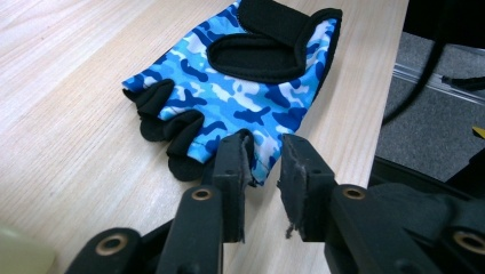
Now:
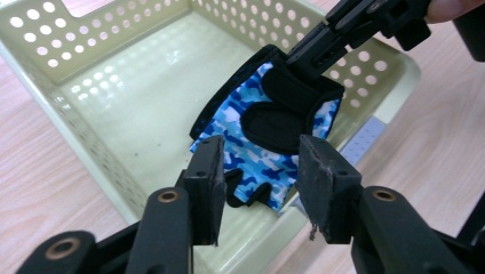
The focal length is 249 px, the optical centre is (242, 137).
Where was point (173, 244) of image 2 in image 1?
on the gripper
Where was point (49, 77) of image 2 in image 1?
out of view
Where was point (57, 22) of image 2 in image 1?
out of view
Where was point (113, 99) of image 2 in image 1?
out of view
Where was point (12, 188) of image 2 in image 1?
out of view
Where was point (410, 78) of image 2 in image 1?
out of view
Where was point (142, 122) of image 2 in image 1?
out of view
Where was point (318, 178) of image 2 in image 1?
on the gripper
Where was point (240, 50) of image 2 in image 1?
out of view
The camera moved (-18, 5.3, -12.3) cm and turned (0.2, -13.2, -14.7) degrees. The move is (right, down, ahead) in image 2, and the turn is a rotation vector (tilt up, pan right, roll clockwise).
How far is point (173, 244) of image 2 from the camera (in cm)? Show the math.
Same point in image 1: it moves with the camera, so can't triangulate
Estimated depth ≈ 5.4 cm
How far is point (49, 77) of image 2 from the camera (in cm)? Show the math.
Same point in image 1: out of view, so can't triangulate
Estimated depth ≈ 25.7 cm
